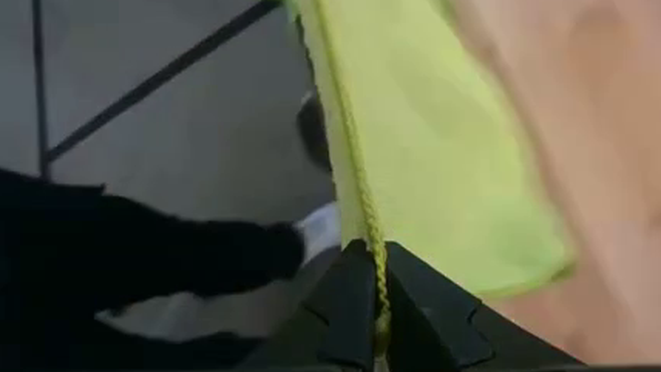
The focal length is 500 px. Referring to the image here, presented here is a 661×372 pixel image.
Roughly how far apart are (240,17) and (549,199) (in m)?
1.56

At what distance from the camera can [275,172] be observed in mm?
1505

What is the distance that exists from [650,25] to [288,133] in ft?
4.01

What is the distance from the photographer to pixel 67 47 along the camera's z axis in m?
2.26

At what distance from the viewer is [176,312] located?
1.54 metres

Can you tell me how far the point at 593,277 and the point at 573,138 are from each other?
0.322 feet

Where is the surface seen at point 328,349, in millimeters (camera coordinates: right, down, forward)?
(0, 20, 62)

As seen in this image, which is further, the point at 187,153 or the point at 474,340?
the point at 187,153

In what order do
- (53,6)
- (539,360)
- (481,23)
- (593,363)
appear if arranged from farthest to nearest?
(53,6) > (481,23) > (593,363) > (539,360)

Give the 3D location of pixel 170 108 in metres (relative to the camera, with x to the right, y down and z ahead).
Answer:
(-0.574, -0.278, 1.808)

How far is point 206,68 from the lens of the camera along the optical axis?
1.76 m

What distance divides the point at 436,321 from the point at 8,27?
3147 millimetres

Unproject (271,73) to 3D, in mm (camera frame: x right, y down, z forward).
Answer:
(-188, -359, 1596)

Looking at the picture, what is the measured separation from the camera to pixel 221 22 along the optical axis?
1.76 meters

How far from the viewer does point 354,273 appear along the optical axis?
0.281 ft

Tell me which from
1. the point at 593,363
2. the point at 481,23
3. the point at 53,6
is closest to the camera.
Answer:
the point at 593,363

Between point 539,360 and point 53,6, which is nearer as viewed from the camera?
point 539,360

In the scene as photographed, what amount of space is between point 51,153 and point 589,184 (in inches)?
88.95

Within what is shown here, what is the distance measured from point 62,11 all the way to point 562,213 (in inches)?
101.89

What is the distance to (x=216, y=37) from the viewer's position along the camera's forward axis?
176.2 cm

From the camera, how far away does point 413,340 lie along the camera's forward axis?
0.08 meters

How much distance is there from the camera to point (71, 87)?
85.50 inches

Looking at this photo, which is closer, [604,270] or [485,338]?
[485,338]
